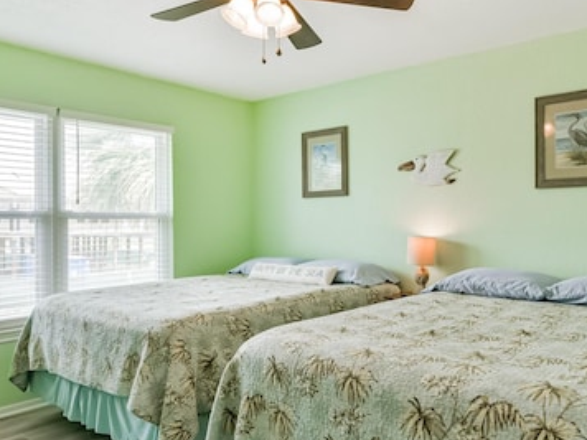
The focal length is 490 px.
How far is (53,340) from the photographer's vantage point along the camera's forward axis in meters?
3.07

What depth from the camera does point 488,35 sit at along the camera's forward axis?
9.72ft

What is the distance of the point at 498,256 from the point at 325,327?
1.70m

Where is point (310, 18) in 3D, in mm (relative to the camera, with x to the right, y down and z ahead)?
(113, -1166, 2835)

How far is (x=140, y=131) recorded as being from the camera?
13.3ft

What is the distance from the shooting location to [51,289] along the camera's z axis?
3.59 meters

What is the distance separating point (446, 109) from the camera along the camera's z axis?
3.45m

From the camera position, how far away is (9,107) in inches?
134

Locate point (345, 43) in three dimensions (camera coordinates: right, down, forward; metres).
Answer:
(0.36, -1.17, 3.22)

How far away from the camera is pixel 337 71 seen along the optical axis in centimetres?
386

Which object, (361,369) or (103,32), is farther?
(103,32)

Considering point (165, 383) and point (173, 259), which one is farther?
point (173, 259)

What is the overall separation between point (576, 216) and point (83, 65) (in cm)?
358

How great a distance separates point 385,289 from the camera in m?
3.53

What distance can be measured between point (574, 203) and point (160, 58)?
9.79 ft

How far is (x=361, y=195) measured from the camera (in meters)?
4.00

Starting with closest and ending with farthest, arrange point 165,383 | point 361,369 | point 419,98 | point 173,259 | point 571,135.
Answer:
point 361,369
point 165,383
point 571,135
point 419,98
point 173,259

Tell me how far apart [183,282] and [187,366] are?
1.48m

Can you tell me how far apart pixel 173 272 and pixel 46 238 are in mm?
1026

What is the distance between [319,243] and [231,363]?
96.6 inches

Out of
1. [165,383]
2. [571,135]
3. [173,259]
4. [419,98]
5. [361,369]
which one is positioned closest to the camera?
[361,369]

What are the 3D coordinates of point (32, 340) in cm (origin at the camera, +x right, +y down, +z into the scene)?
(-161, 75, 328)

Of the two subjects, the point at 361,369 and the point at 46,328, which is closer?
the point at 361,369
